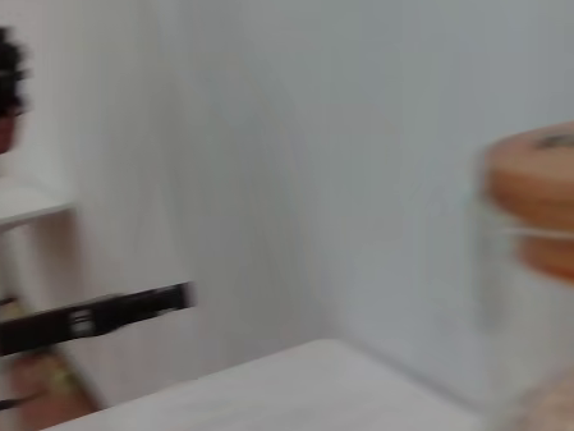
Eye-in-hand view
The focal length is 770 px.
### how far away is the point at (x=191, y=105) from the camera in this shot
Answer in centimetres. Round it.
129 centimetres or so.

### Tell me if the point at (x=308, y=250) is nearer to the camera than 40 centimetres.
No.

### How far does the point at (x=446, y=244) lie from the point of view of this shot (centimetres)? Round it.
Maybe 78 centimetres.

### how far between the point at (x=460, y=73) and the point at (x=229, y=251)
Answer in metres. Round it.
Roughly 0.65 metres.

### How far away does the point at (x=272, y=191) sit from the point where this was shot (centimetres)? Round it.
About 109 centimetres from the camera.

